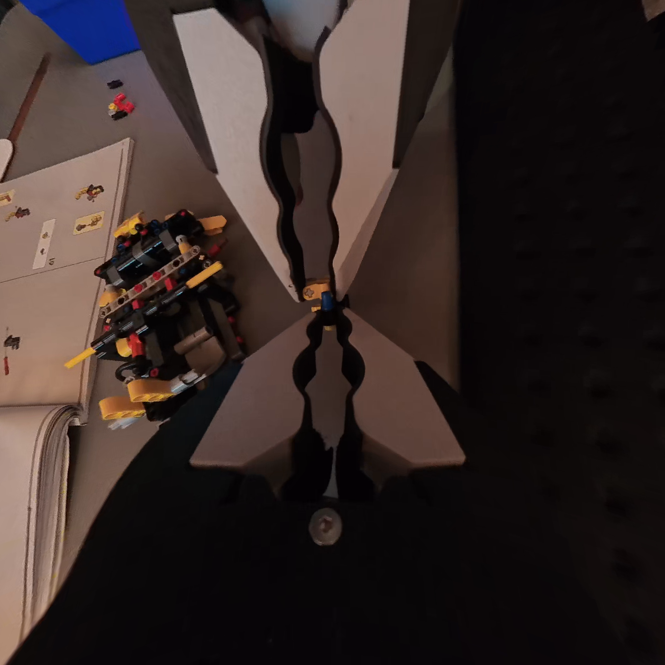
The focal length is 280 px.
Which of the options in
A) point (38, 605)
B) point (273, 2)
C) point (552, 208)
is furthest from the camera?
point (38, 605)

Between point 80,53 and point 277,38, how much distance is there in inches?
16.79

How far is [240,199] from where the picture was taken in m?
0.109

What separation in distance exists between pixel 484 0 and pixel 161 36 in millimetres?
234

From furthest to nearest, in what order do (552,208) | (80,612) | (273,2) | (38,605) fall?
(38,605) → (552,208) → (273,2) → (80,612)

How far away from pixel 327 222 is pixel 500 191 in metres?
0.106

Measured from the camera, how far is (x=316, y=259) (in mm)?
194

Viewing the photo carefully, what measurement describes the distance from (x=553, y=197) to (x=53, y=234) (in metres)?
0.406

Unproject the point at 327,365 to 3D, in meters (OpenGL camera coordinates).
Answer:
(-0.003, -0.020, -0.173)

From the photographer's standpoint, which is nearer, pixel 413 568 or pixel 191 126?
pixel 413 568

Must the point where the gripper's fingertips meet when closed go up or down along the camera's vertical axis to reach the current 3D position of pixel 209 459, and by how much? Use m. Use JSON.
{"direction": "down", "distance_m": 0.044}

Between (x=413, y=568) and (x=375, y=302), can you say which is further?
(x=375, y=302)

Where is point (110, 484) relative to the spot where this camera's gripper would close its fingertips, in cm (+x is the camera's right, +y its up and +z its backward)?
(-15.1, -11.7, -3.7)

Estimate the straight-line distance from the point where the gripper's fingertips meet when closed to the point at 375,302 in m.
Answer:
0.035

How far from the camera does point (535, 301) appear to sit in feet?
0.440

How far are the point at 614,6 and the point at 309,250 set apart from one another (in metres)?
0.226

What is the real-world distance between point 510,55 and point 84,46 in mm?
448

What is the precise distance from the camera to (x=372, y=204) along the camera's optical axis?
4.13 inches

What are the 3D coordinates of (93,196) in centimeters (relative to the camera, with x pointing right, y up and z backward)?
(-23.2, 13.2, -27.1)

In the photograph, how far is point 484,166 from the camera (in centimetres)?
16.1

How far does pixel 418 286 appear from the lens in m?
0.171

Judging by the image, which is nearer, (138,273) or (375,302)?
(375,302)

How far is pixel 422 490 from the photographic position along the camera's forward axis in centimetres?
6.0

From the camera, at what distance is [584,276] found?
131 millimetres

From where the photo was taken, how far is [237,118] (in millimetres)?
92

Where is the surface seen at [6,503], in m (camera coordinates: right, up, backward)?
(-0.219, -0.115, -0.188)

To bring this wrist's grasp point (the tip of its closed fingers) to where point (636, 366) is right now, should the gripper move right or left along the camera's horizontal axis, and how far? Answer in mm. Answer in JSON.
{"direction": "right", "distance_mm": 128}
